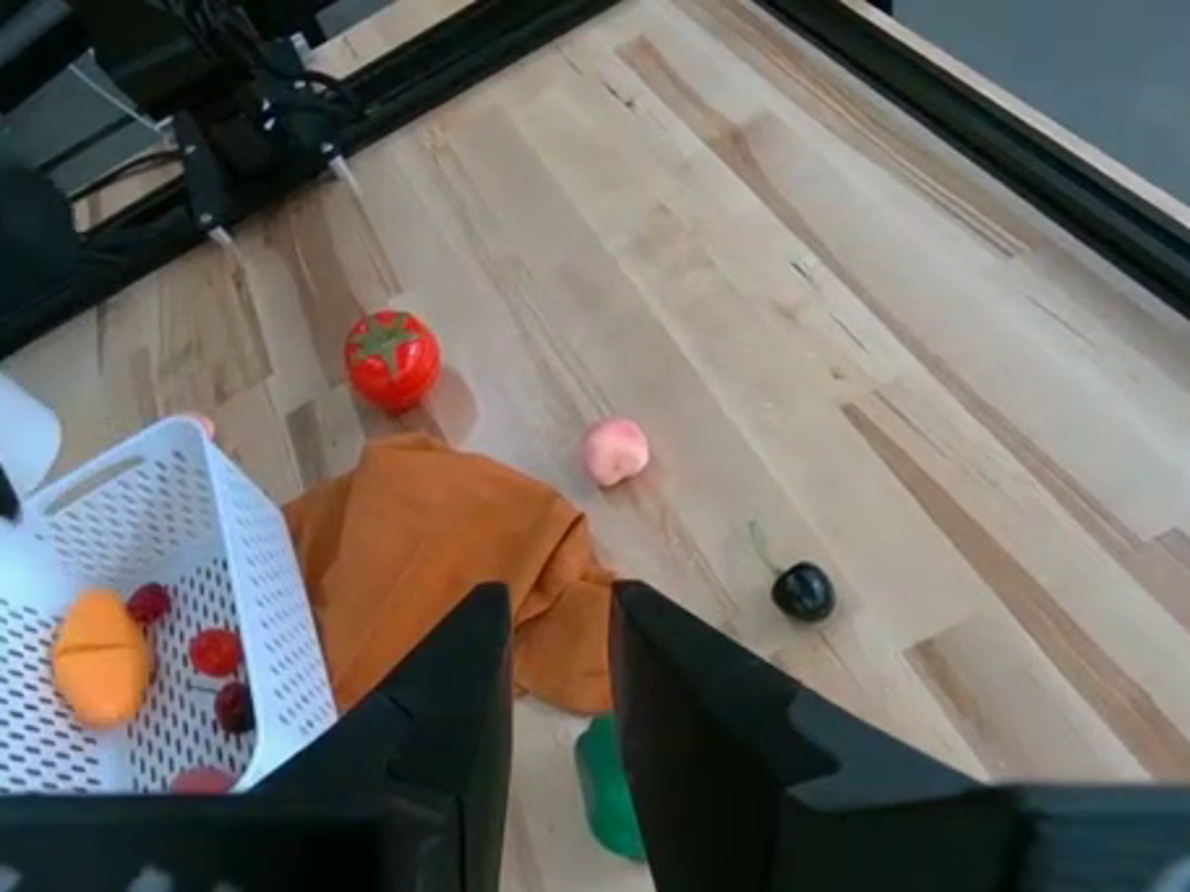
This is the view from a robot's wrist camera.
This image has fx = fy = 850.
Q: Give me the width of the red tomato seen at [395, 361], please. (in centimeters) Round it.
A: 5 centimeters.
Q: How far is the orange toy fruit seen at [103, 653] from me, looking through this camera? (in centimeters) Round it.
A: 43 centimeters.
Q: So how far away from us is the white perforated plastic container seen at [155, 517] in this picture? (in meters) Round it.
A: 0.46 meters.
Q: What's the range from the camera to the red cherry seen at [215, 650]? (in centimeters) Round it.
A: 42 centimeters.
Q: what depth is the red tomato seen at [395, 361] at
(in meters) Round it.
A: 0.46 meters.
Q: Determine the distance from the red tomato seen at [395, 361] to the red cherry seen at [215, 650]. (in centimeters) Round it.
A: 18 centimeters.
